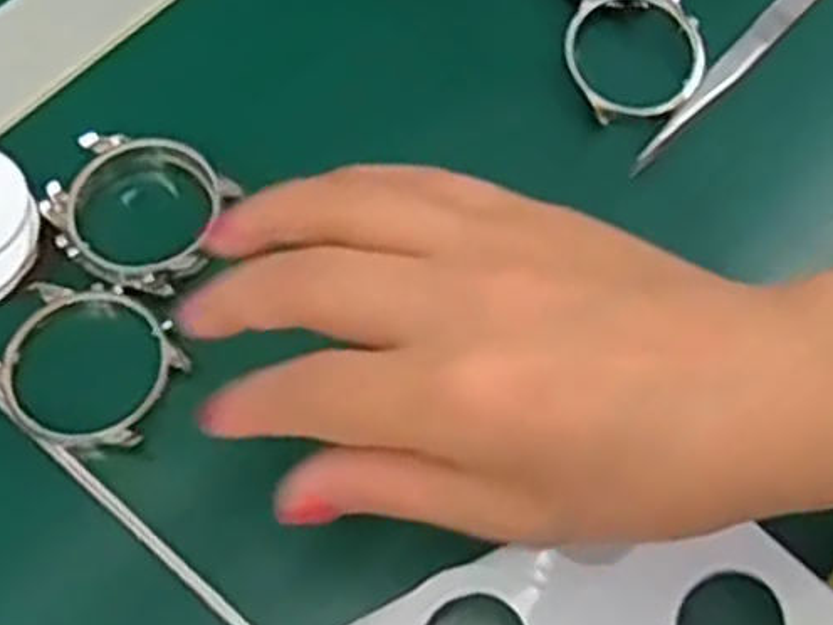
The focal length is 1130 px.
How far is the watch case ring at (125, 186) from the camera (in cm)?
33.9
